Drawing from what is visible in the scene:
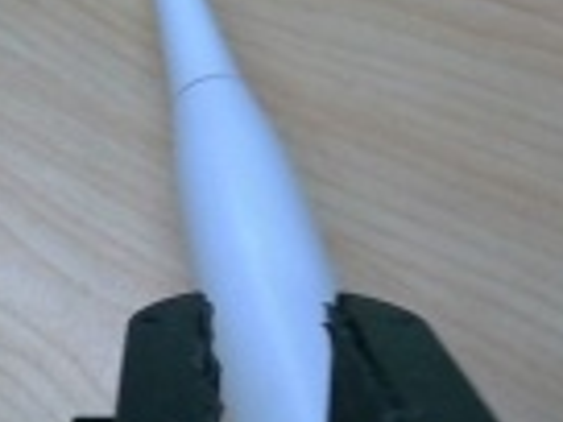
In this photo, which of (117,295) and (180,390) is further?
(117,295)

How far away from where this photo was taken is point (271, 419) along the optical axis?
0.133 meters

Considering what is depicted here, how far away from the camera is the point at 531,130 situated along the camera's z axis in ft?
0.635

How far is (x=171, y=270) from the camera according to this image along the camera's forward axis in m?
0.178

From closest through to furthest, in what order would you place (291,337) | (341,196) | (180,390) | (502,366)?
(180,390), (291,337), (502,366), (341,196)

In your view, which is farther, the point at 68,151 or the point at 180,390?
the point at 68,151

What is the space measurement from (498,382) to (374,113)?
65mm

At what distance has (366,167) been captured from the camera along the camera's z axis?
19.0 cm

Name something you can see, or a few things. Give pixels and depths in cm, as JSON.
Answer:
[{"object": "toothbrush", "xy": [229, 146], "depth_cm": 17.4}]

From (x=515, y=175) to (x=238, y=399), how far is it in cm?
8.0

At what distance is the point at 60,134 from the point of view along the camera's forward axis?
0.197 meters

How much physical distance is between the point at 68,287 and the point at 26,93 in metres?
0.053

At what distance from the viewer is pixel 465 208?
0.601 feet

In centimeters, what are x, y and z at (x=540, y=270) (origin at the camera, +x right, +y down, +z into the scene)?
(4.8, 1.2, 17.5)

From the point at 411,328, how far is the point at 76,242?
104 mm

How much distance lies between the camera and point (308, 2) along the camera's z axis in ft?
0.706

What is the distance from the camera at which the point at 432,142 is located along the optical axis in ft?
0.631

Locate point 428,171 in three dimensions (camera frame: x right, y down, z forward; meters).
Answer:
(0.029, -0.007, 0.189)
